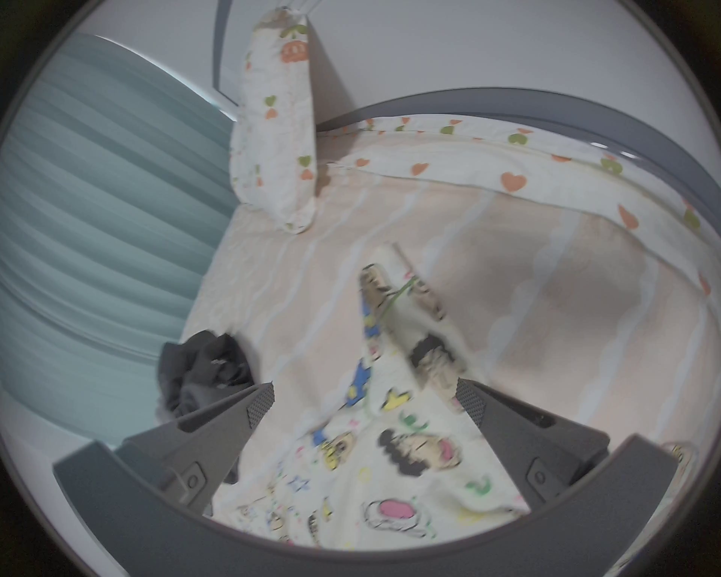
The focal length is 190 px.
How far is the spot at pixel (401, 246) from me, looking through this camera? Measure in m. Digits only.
0.175

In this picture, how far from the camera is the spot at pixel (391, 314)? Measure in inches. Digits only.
6.4

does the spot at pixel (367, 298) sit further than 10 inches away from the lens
no

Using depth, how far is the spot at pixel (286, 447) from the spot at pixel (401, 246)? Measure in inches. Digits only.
9.9

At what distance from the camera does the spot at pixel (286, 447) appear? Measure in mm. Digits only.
175

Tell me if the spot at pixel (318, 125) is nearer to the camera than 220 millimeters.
no

